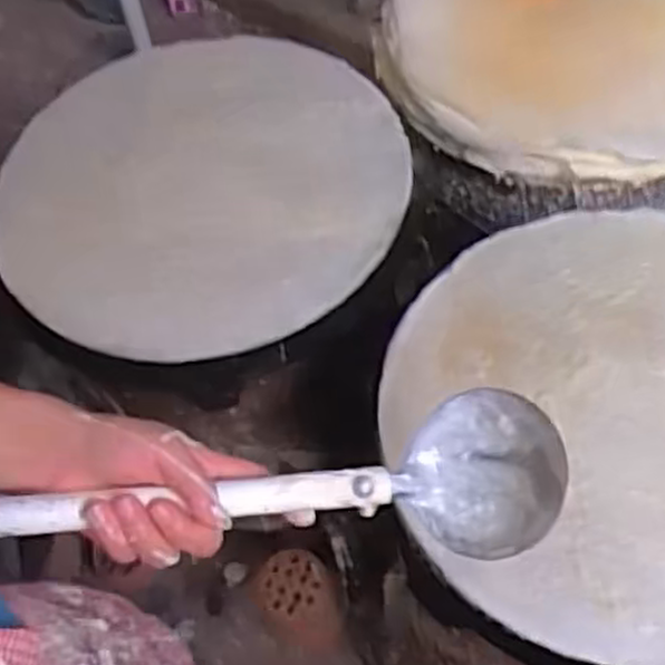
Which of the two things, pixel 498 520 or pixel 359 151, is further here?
pixel 359 151

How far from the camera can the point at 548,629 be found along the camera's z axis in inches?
22.68

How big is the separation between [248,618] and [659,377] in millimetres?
934

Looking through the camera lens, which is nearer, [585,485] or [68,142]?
[585,485]

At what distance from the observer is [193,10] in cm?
248.2

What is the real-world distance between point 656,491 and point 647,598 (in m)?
0.076

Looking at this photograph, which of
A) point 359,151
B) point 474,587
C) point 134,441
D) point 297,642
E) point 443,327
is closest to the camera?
point 134,441

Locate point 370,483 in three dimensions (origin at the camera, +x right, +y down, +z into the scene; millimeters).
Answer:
(22, 87, 492)

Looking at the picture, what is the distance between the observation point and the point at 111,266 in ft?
2.671

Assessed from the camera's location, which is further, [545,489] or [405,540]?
[405,540]

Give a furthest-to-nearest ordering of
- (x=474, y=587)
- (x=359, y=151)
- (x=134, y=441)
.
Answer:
(x=359, y=151), (x=474, y=587), (x=134, y=441)

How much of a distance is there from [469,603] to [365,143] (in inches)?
17.54

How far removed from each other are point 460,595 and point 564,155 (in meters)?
0.457

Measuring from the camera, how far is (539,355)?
687mm

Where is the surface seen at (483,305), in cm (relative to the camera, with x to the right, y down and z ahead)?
(12.5, -2.3, 70.8)

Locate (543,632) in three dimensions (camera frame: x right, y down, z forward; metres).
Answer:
(0.144, 0.204, 0.575)

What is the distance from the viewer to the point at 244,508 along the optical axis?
477mm

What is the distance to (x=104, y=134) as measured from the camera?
893mm

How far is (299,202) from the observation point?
819 millimetres

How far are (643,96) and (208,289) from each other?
0.510 metres

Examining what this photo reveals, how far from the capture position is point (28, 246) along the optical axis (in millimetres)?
828

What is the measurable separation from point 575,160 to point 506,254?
0.183m

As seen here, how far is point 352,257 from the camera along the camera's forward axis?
0.743 m
